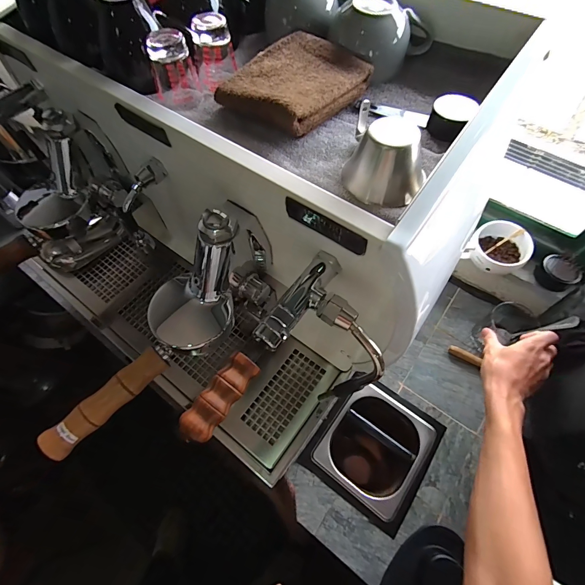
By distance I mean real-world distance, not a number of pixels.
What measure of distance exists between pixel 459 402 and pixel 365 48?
0.594 meters

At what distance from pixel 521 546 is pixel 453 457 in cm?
22.3

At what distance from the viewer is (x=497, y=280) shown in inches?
27.74

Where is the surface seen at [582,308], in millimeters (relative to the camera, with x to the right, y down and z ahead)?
(473, 27, 539)

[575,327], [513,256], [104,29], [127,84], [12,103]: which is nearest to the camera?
[104,29]

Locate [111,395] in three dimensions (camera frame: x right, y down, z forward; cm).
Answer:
(-19.5, 11.1, 35.5)

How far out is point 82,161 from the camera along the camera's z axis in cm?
50.9

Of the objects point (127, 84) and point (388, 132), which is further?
point (127, 84)

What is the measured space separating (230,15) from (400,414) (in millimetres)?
681

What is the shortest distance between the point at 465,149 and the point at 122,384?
1.318ft

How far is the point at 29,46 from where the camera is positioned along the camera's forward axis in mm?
397

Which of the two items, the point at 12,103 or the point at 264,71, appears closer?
the point at 264,71

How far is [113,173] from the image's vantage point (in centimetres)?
48.4

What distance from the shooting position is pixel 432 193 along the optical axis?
256 mm

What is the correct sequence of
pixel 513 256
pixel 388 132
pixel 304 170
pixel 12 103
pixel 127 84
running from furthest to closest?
pixel 513 256 → pixel 12 103 → pixel 127 84 → pixel 304 170 → pixel 388 132

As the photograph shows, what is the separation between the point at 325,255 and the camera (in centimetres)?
30.2

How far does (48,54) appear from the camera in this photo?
389 mm

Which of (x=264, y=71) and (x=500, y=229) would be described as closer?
(x=264, y=71)

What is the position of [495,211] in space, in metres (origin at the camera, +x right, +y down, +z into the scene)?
(0.406, -0.162, 0.659)

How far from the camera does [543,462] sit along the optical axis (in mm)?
549

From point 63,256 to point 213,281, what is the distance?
409 mm

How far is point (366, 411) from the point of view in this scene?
2.074 feet

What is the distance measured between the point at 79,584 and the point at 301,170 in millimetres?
1618
